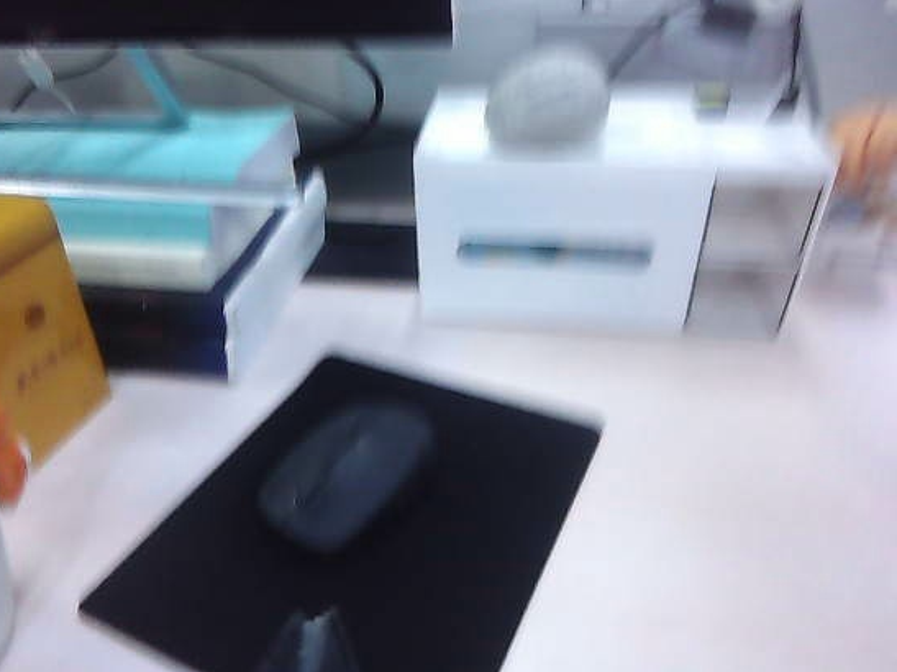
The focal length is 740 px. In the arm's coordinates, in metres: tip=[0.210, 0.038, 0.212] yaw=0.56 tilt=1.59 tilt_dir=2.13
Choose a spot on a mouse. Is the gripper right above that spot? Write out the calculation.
Mouse: at (345, 472)
Going straight down, the gripper lands: below the image
Offset right in the image ≈ -0.023 m
Offset up in the image ≈ 0.210 m
Image right, in the arm's axes = (cos(yaw), sin(yaw)) = (cos(0.56), sin(0.56)) = (0.847, 0.531)
Image up, in the arm's axes = (-sin(yaw), cos(yaw)) = (-0.531, 0.847)
Move = offset right × image right + offset up × image up = -0.023 × (0.847, 0.531) + 0.210 × (-0.531, 0.847) = (-0.131, 0.166) m
New position = tip + move = (0.210, 0.038) + (-0.131, 0.166) = (0.079, 0.204) m
Distance to move = √((-0.131)² + 0.166²) = 0.211 m
Lined up (within 0.02 m)? 0.211 ≥ 0.02, so no
